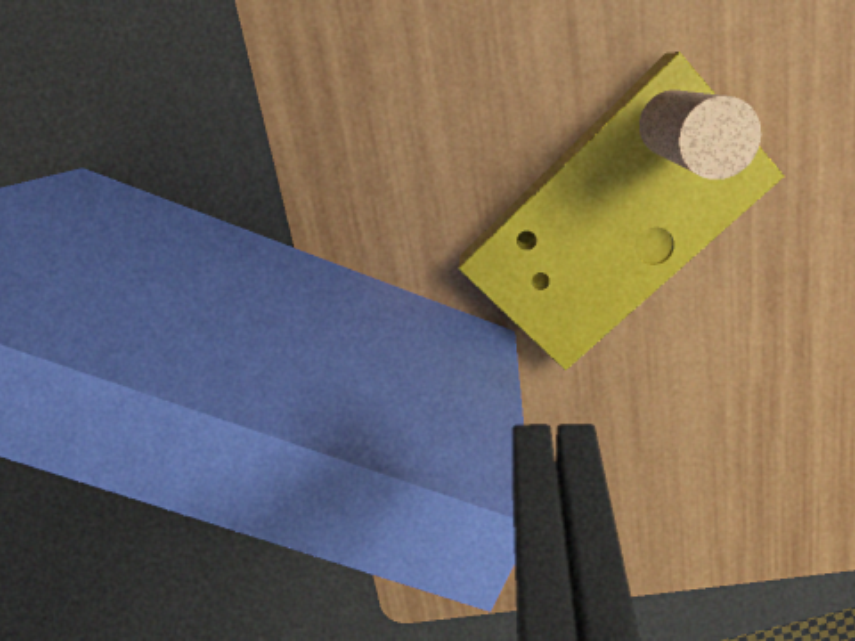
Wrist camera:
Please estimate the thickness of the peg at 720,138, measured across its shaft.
2.6 centimetres.
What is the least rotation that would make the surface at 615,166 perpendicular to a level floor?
90 deg.
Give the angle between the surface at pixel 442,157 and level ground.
0 deg.
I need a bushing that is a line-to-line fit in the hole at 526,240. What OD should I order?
0.9 centimetres.
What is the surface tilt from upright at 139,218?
0 deg.
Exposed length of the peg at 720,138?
6.5 centimetres.
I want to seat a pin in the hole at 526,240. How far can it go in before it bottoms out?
1.4 centimetres.
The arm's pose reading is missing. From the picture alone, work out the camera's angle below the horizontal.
70 deg.
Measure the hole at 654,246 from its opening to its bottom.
0.4 centimetres.
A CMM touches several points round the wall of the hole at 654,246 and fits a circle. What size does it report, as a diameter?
1.7 centimetres.
